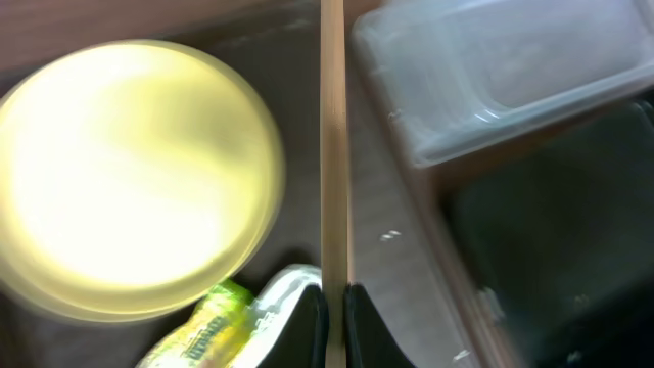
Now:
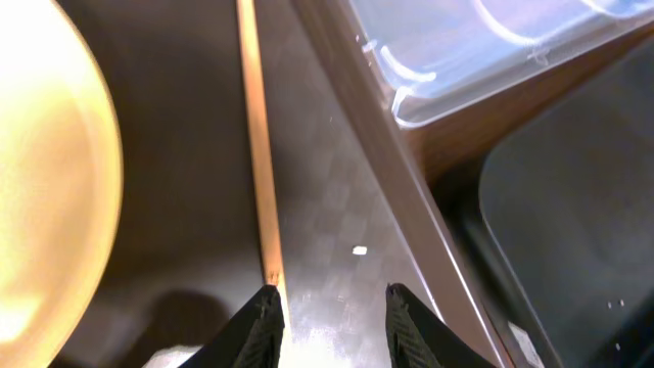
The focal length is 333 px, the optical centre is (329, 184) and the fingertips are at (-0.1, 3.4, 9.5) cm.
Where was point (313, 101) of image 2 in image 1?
[366, 148]
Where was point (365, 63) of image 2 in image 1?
[397, 129]
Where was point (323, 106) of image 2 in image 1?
[371, 153]
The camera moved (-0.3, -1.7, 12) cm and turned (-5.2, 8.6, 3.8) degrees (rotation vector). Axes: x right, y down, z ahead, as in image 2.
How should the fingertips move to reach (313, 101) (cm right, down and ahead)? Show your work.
In image 1: (366, 148)
Lens distortion: small
Corrected for the turn = (366, 148) rotated by (5.2, -8.6, -3.8) degrees = (313, 117)
Disparity in y = 117 - 101 = 16 px
Pixels from centre = 117 - 184 = -67 px
Depth = (focal length * move down - pixels from centre * move ahead) / disparity = (333 * (-1.7) - (-67) * 12) / 16 = (-566.1 - (-804)) / 16 = 237.9 / 16 = 14.9 cm
Right of the camera = (x - centre x) * depth / focal length = (313 - 329) * 14.9 / 333 = -0.7 cm
Down from the camera = (y - centre y) * depth / focal length = (101 - 184) * 14.9 / 333 = -3.7 cm
From the fingertips = (right, down, depth) - fingertips = (-0.7, -3.7, 14.9) - (-0.1, 3.4, 9.5) = (-0.6, -7.1, 5.4) cm
Between the fingers? no
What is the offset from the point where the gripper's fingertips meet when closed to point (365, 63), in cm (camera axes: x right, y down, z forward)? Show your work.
In image 1: (397, 129)
Lens distortion: small
Corrected for the turn = (397, 129) rotated by (5.2, -8.6, -3.8) degrees = (342, 96)
Disparity in y = 96 - 63 = 33 px
Pixels from centre = 96 - 184 = -88 px
Depth = (focal length * move down - pixels from centre * move ahead) / disparity = (333 * (-1.7) - (-88) * 12) / 33 = (-566.1 - (-1056)) / 33 = 489.9 / 33 = 14.8 cm
Right of the camera = (x - centre x) * depth / focal length = (365 - 329) * 14.8 / 333 = 1.6 cm
Down from the camera = (y - centre y) * depth / focal length = (63 - 184) * 14.8 / 333 = -5.4 cm
From the fingertips = (right, down, depth) - fingertips = (1.6, -5.4, 14.8) - (-0.1, 3.4, 9.5) = (1.7, -8.8, 5.3) cm
Between the fingers? no
